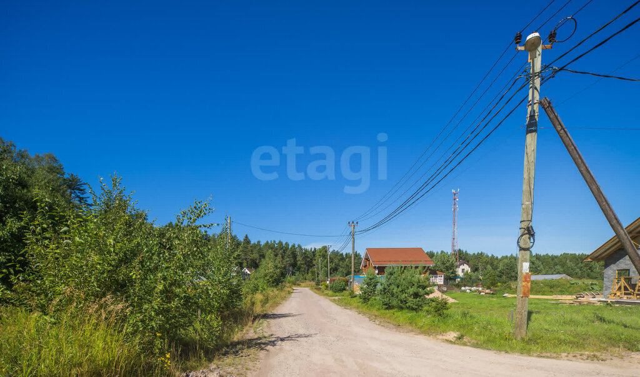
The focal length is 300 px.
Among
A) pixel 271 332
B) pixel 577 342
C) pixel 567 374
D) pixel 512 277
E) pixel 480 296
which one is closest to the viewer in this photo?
pixel 567 374

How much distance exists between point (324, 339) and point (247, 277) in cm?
1310

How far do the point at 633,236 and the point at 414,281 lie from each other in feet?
55.5

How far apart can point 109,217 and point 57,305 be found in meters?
2.10

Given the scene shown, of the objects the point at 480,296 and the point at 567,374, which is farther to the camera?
the point at 480,296

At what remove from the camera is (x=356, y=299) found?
26.8m

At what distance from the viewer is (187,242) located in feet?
22.6

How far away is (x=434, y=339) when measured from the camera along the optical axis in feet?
34.6

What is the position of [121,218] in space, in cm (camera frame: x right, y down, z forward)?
(-439, 66, 655)

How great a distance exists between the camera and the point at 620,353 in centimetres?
805

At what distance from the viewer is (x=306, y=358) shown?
8102 millimetres

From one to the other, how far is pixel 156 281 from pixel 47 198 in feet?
8.00

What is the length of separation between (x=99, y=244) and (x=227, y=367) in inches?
161

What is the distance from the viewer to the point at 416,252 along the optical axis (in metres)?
49.6

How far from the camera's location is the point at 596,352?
8141 millimetres

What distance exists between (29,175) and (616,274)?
122 ft

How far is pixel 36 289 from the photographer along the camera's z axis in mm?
5051

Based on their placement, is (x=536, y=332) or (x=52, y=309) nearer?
(x=52, y=309)

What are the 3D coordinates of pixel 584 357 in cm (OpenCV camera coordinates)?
(686, 439, 769)

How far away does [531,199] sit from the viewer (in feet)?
32.1

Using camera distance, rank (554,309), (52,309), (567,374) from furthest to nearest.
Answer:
(554,309) → (567,374) → (52,309)

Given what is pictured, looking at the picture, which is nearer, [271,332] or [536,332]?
[536,332]

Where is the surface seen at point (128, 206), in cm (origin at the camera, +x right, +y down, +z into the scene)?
(-467, 43, 722)
